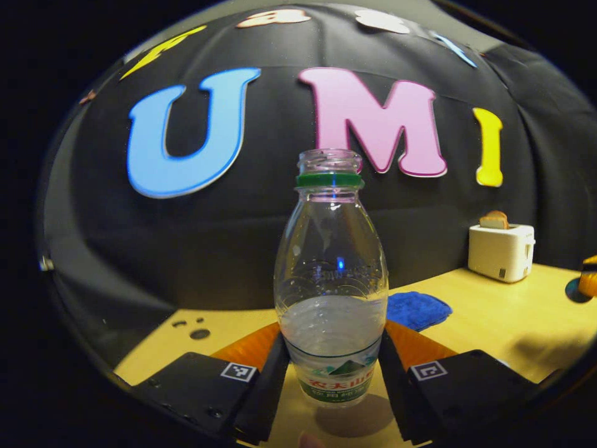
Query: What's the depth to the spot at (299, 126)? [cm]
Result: The spot at (299, 126) sits about 34.9 centimeters away.
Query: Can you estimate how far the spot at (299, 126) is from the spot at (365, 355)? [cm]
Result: About 39.9 centimeters apart.
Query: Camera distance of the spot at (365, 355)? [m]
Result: Depth: 0.088 meters.
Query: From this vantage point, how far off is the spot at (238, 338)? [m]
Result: It's about 0.346 meters away.
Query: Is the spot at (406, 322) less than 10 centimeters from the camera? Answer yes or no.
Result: No
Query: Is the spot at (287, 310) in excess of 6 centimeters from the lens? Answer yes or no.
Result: Yes
